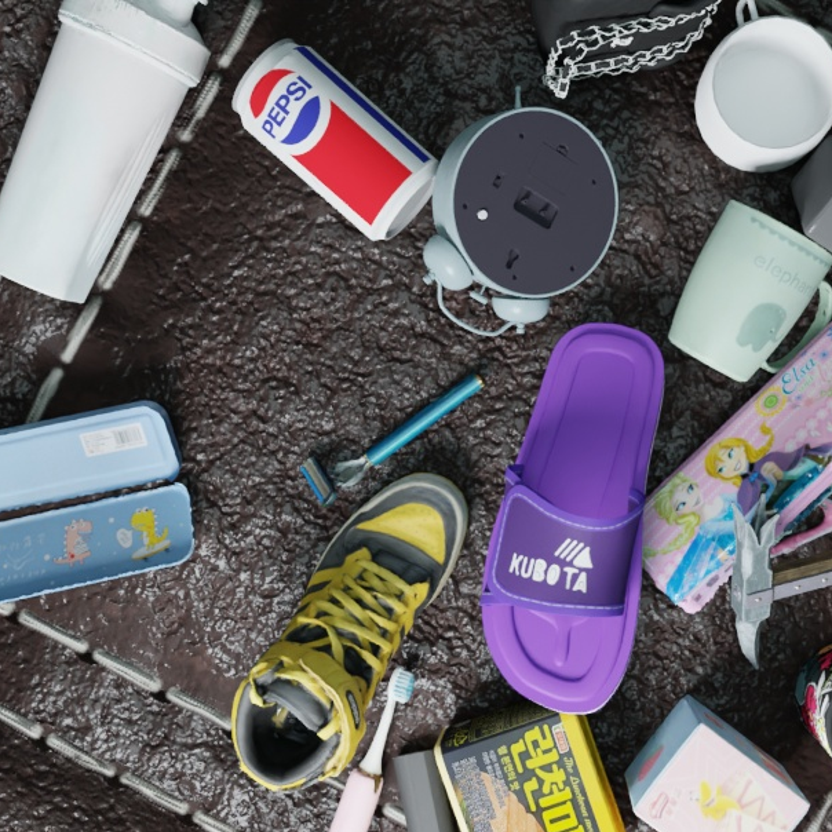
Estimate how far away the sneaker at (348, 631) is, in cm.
85.0
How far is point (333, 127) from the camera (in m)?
0.820
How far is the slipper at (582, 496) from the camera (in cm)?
83.3
